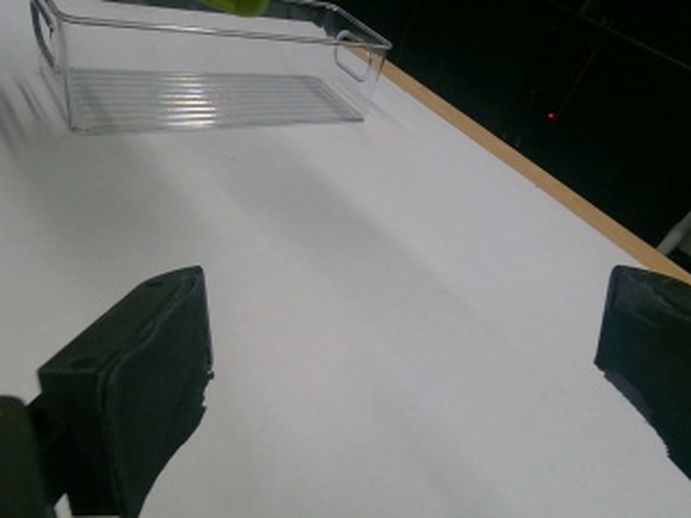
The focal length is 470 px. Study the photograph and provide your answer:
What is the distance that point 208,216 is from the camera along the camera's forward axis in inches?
11.18

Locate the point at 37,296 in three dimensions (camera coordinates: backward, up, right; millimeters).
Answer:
(-211, -17, -136)

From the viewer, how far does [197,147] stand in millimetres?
336

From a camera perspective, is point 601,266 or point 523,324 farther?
point 601,266

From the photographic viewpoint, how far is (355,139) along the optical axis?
16.43 inches

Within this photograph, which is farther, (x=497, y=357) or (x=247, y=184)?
(x=247, y=184)

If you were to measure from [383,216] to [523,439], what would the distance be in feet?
0.57

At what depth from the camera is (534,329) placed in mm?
291

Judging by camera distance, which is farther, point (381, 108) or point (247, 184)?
point (381, 108)

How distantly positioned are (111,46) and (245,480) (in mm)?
278

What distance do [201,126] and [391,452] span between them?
0.27 m

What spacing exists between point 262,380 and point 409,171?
9.70 inches

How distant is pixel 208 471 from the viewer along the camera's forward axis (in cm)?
17.6

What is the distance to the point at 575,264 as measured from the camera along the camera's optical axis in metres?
0.36

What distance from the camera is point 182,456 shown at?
0.18m

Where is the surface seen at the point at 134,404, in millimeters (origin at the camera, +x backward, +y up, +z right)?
(-65, -20, -29)

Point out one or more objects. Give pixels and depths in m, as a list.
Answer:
- bin (197, 65): 0.426 m

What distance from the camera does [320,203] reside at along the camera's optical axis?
0.33 metres
